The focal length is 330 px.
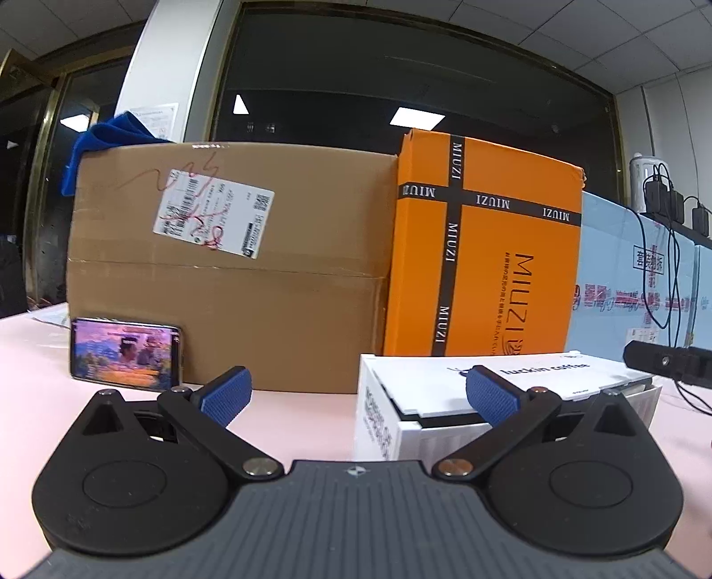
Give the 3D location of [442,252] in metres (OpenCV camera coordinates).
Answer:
(0.080, -0.035, 0.301)

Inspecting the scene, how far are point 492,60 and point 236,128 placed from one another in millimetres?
2572

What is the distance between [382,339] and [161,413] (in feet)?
1.04

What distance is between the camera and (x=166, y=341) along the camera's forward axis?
0.33m

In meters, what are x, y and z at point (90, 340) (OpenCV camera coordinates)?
(-0.323, 0.060, 0.305)

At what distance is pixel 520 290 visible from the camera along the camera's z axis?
309mm

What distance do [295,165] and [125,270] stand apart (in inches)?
9.26

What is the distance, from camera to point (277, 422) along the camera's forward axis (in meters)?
0.30

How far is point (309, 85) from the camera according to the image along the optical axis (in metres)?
2.94

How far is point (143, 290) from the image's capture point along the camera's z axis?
333 mm

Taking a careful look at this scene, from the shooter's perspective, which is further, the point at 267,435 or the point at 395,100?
the point at 395,100

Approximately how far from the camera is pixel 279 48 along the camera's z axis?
224.9 centimetres

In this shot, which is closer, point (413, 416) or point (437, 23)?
point (413, 416)

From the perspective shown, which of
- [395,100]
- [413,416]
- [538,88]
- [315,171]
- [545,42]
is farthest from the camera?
[395,100]

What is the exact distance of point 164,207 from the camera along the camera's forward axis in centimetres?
32.6

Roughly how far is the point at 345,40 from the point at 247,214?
8.763 ft

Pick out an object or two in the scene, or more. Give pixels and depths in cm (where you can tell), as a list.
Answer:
- orange box [503,267]: 30.5 cm
- pink counter [40,356]
- white coffee box [438,387]: 16.9 cm
- brown cardboard carton [232,272]: 34.6 cm
- lit phone [127,354]: 31.7 cm

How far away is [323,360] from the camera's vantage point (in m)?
0.38
